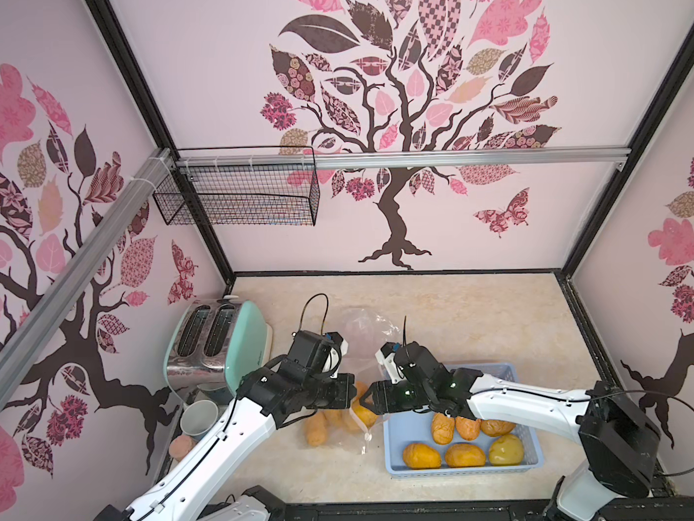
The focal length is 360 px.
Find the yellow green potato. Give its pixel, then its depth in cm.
(507, 447), 82.2 cm
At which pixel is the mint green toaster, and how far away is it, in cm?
(212, 340), 85.0 cm
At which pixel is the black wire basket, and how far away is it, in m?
(278, 194), 0.802 m
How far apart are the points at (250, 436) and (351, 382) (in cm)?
23.1
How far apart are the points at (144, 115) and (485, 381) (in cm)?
95.0
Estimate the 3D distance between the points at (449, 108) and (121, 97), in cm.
73.7
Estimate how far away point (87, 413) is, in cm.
68.3
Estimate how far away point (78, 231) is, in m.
0.660
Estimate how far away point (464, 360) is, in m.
1.018
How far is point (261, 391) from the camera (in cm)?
51.8
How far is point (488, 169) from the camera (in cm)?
100.6
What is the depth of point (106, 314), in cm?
73.0
